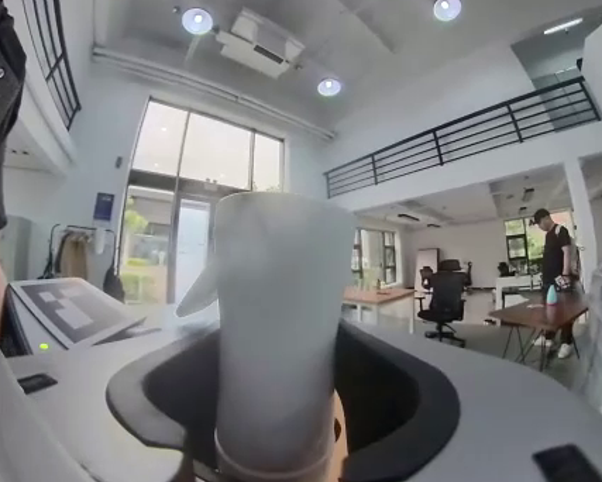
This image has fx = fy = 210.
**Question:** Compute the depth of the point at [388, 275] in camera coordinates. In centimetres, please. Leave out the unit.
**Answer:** 932.2

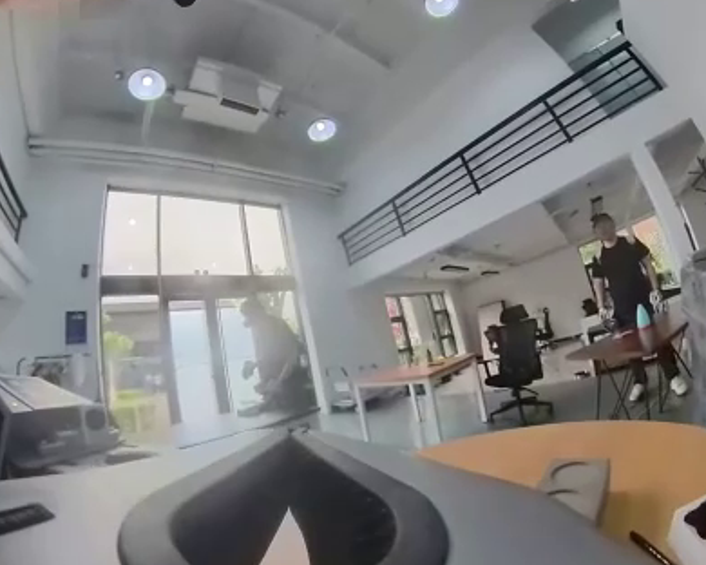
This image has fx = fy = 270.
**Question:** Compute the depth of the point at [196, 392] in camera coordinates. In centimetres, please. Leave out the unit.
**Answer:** 425.7

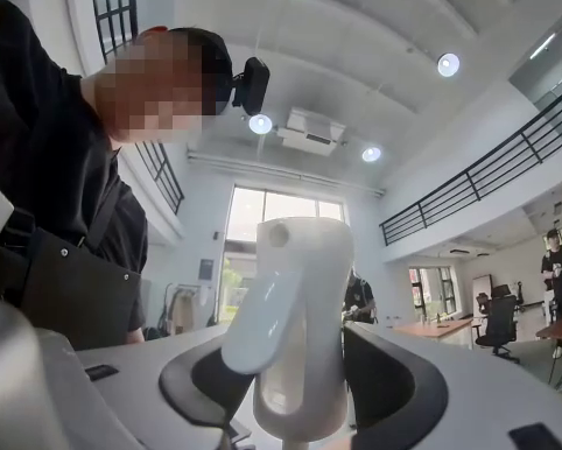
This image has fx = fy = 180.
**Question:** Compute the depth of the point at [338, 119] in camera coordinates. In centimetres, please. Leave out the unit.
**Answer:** 506.0

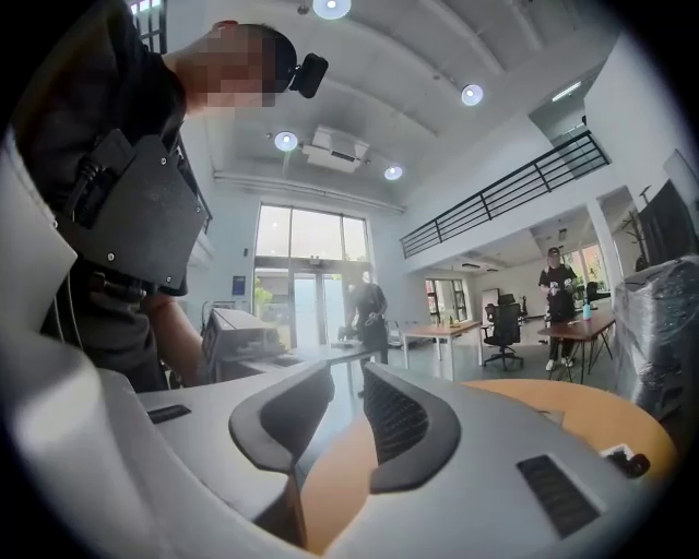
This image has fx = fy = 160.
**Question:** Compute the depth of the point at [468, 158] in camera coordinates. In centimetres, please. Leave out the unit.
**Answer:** 405.1

